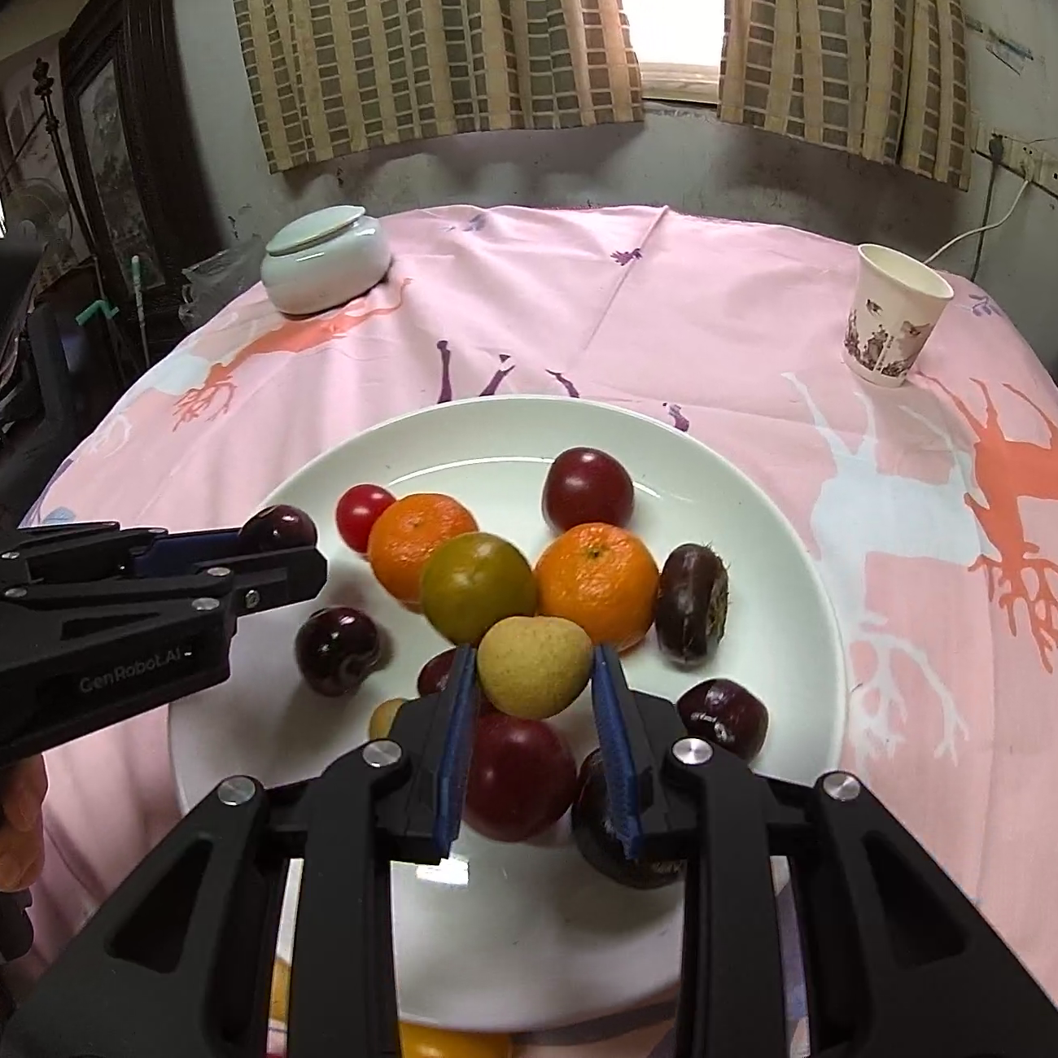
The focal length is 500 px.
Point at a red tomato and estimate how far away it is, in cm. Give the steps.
Position in the image: (362, 504)
Endpoints: (344, 541), (375, 485)
Size in pixels = √((375 - 344)² + (541 - 485)²) = 64 px
True size ≈ 2.8 cm
Depth = focal length × true size / size in pixels = 500 × 2.8 / 64 = 21.9 cm
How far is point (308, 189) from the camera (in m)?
1.014
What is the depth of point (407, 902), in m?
0.132
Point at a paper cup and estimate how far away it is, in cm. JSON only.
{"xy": [900, 303], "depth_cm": 22.4}
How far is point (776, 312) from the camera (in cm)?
33.3
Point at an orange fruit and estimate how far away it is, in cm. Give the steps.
Position in the image: (596, 578)
Endpoints: (544, 551), (654, 610)
Size in pixels = √((654 - 544)² + (610 - 551)²) = 125 px
True size ≈ 4.3 cm
Depth = focal length × true size / size in pixels = 500 × 4.3 / 125 = 17.2 cm
